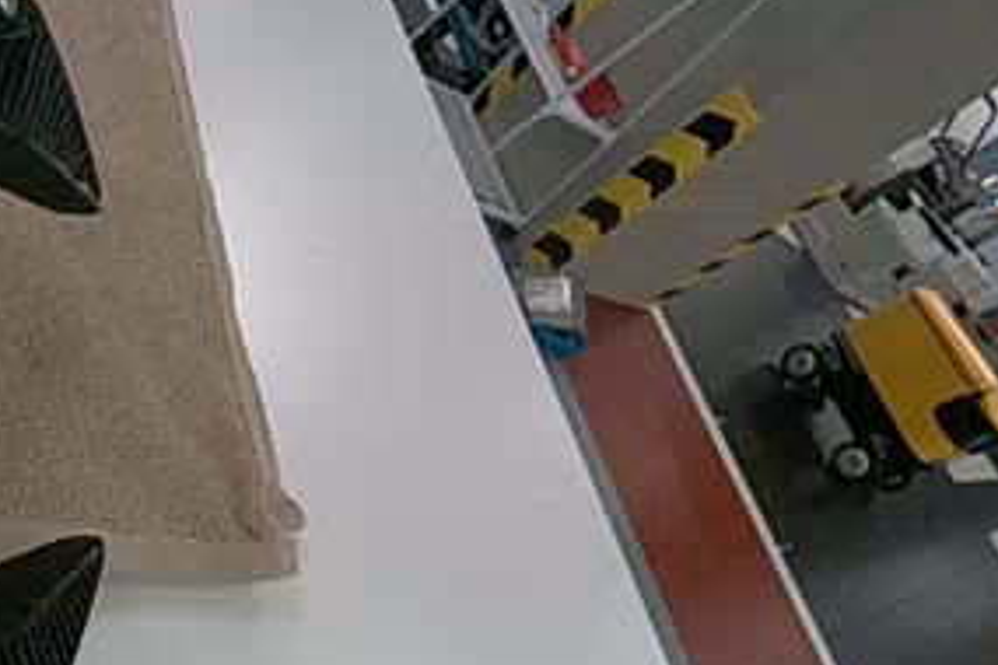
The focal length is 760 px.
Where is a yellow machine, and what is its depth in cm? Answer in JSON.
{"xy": [912, 407], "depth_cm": 334.4}
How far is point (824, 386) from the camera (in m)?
4.103
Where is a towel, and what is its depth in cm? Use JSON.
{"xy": [50, 414], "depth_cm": 27.9}
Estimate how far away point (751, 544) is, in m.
2.585
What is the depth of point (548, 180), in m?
2.393
